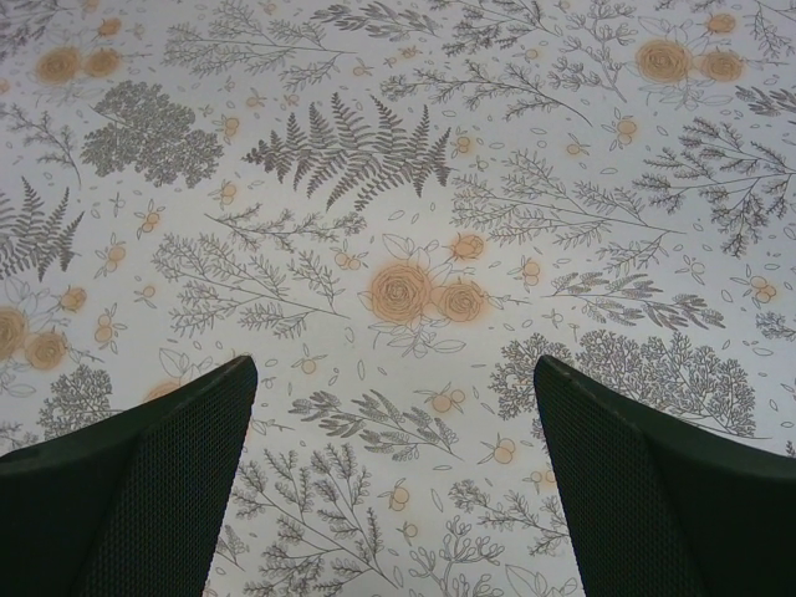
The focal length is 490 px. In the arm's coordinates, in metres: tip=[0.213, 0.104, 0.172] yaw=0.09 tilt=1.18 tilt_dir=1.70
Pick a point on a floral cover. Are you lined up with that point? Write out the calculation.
Floral cover: pixel (398, 291)
Where the gripper would land, going straight down: (424, 414)
Error right in the picture ≈ -0.016 m
Error up in the picture ≈ 0.081 m
Picture right, in the arm's axes = (cos(yaw), sin(yaw)) = (cos(0.09), sin(0.09)) = (0.996, 0.090)
Picture up, in the arm's axes = (-sin(yaw), cos(yaw)) = (-0.090, 0.996)
Move = error right * picture right + error up * picture up = -0.016 * (0.996, 0.090) + 0.081 * (-0.090, 0.996) = (-0.023, 0.079) m
New position = tip + move = (0.213, 0.104) + (-0.023, 0.079) = (0.190, 0.183) m
Length of the move = sqrt((-0.023)^2 + 0.079^2) = 0.082 m
Lined up (within 0.02 m)? 0.082 >= 0.02, so no
